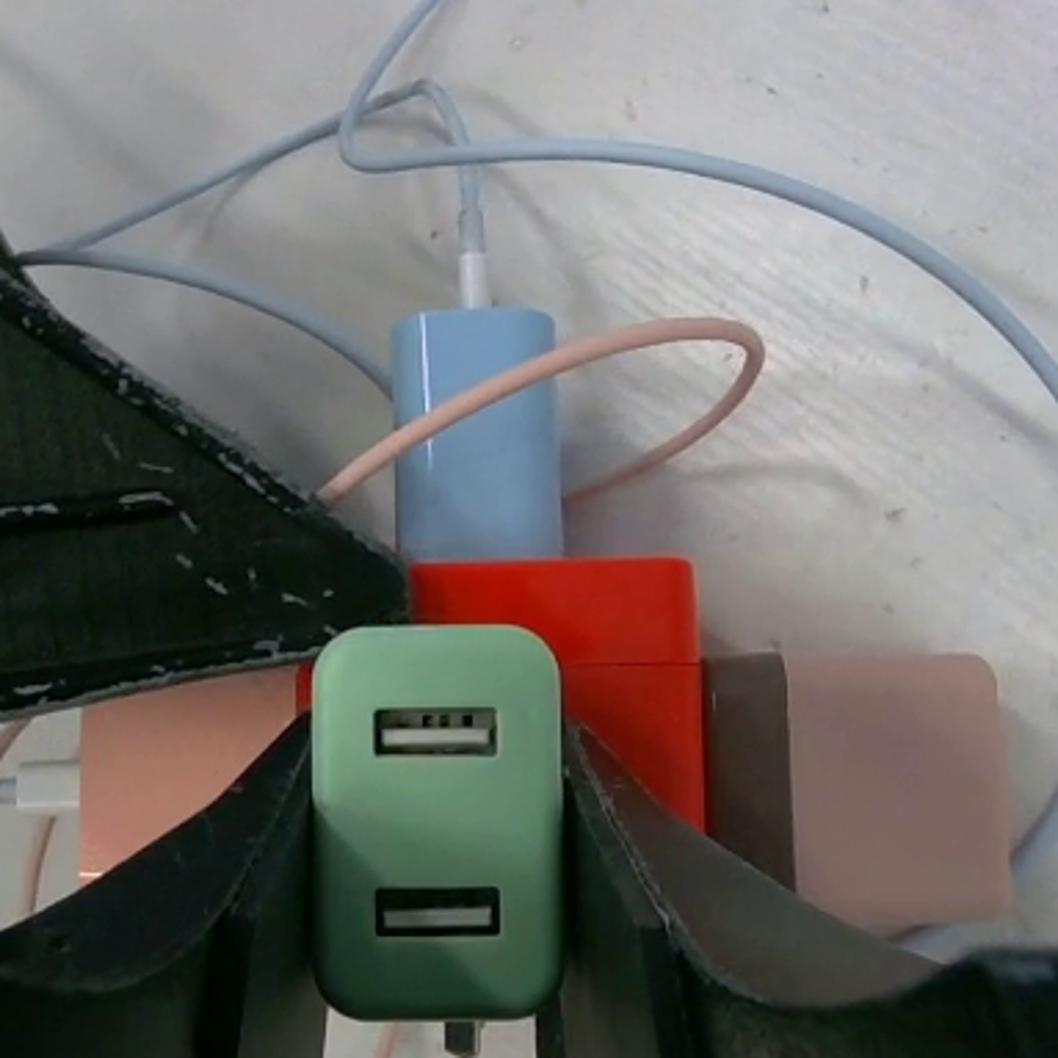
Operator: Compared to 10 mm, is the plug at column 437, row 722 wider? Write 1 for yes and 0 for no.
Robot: 1
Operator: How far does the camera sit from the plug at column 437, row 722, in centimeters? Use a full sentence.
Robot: From where the picture was taken, the plug at column 437, row 722 is about 11.2 cm away.
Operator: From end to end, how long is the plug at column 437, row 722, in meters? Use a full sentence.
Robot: The physical length of the plug at column 437, row 722 comes to roughly 0.039 m.
